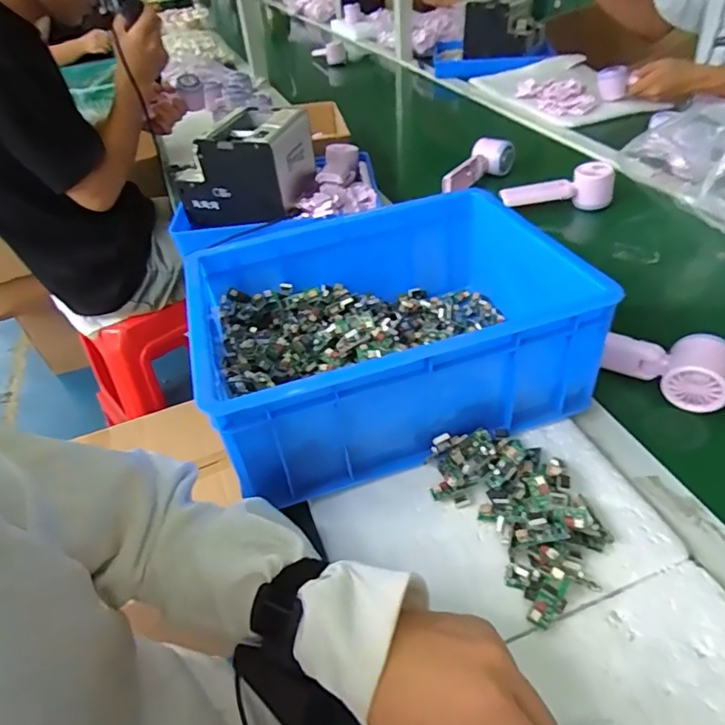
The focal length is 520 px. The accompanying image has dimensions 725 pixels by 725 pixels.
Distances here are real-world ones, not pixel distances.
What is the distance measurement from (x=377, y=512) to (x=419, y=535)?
0.130 ft

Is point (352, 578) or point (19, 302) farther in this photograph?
point (19, 302)

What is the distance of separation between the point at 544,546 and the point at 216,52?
1682 millimetres

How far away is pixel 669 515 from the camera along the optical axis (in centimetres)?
41.6

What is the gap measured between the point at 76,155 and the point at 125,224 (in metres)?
0.201

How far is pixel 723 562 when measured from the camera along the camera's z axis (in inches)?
15.10

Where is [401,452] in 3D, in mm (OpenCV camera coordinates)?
(33, 77, 452)

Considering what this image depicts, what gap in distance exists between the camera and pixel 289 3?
89.27 inches

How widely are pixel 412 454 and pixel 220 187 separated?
0.519 metres

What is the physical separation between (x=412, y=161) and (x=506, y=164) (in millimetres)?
1043

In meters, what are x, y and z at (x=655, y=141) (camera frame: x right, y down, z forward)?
(0.396, -0.300, 0.707)

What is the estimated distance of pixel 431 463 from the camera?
45.1cm

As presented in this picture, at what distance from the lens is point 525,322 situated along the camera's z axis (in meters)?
0.394

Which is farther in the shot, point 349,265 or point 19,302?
point 19,302

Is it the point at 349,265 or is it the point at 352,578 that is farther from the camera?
the point at 349,265

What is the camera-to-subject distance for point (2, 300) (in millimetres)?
1315

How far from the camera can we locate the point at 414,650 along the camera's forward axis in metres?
0.285

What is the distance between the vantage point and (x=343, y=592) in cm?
31.3

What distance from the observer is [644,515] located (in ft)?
1.342

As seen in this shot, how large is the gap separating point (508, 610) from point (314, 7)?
2429 millimetres

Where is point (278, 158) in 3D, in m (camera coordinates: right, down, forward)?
(-0.116, -0.279, 0.717)

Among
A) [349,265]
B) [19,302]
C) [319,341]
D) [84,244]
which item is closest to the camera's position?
[319,341]

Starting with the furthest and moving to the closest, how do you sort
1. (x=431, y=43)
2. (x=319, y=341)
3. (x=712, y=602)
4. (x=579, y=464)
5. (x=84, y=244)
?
(x=431, y=43) > (x=84, y=244) > (x=319, y=341) > (x=579, y=464) > (x=712, y=602)
